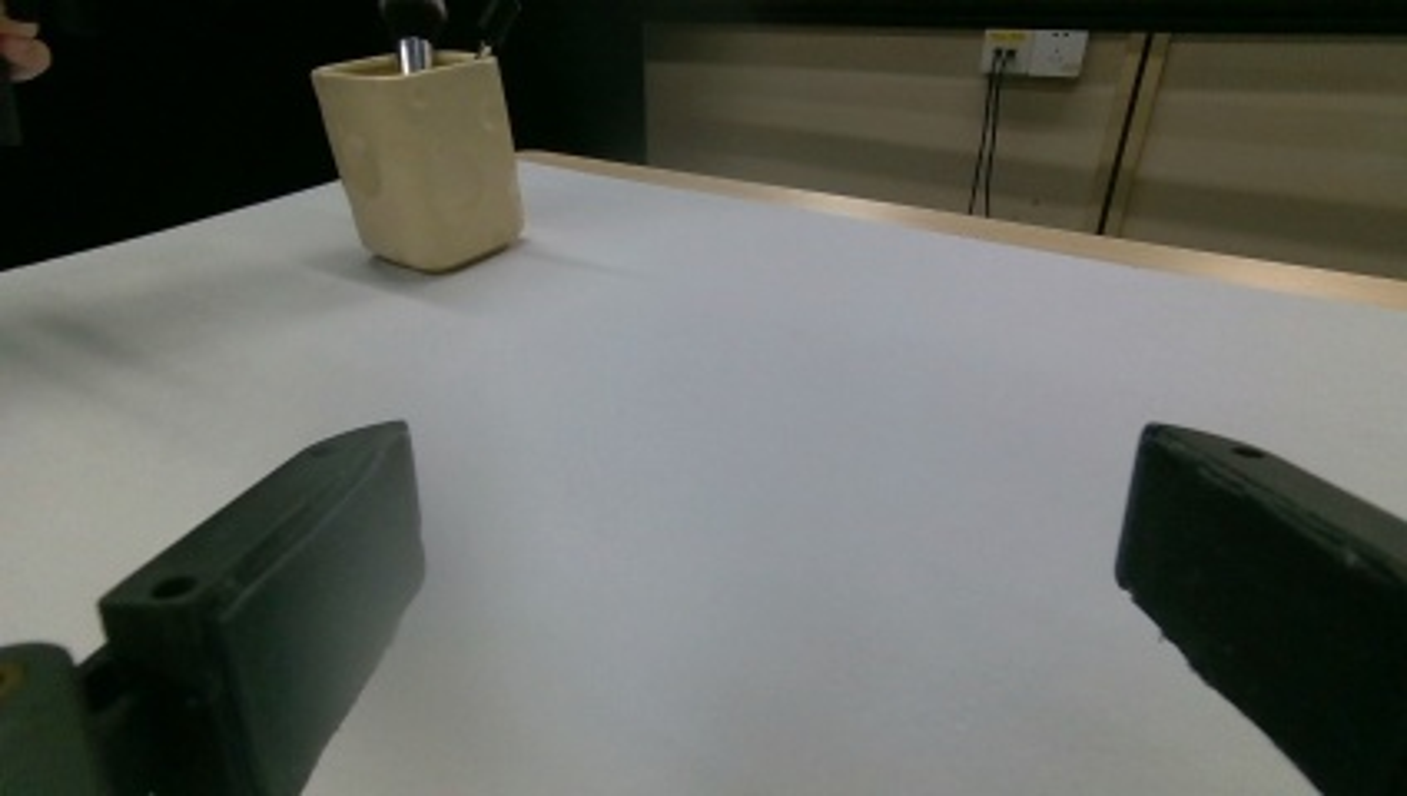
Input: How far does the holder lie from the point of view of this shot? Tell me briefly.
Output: The distance from the camera to the holder is 38.0cm.
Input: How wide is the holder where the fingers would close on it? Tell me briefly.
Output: A grasp on the holder requires a jaw opening of about 9.5cm.
